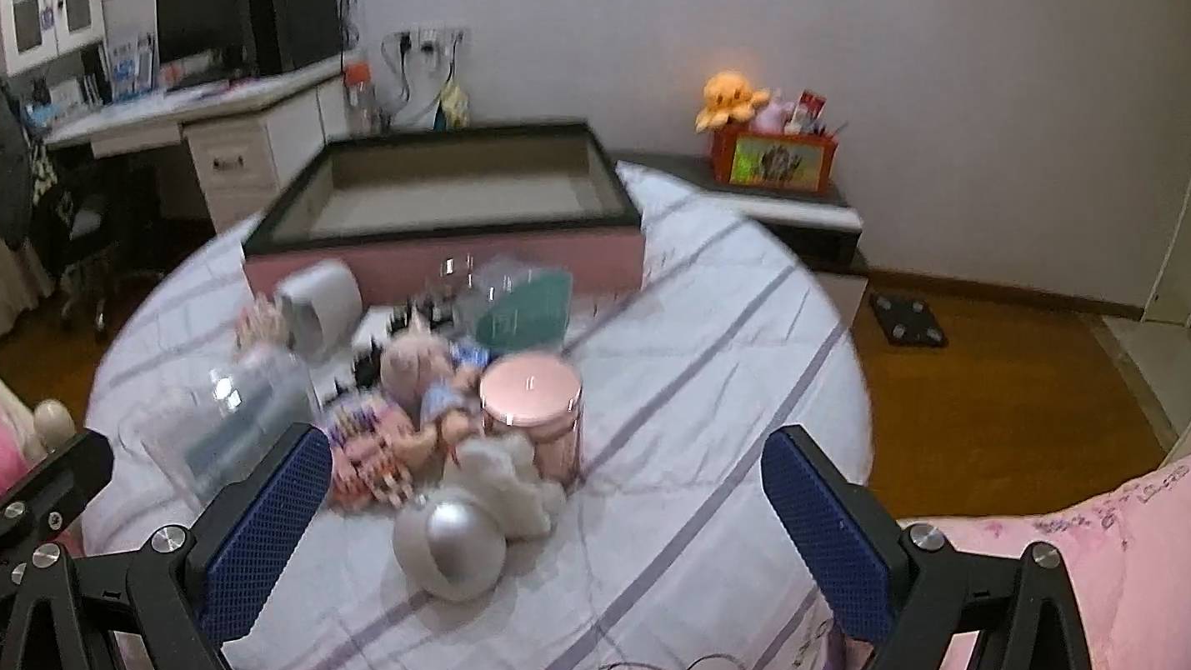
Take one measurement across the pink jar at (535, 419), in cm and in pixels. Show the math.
Physical size ≈ 3.8 cm
Opposite edges: (488, 419), (580, 419)
Size in pixels = 580 - 488 = 92 px
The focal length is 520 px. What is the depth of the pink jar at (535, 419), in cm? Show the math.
Depth = focal length × physical size / size in pixels = 520 × 3.8 / 92 = 21.5 cm
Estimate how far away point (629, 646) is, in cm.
15.9
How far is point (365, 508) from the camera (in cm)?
21.3
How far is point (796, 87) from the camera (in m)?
1.306
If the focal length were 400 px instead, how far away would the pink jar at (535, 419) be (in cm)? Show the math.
Depth = focal length × physical size / size in pixels = 400 × 3.8 / 92 = 16.5 cm
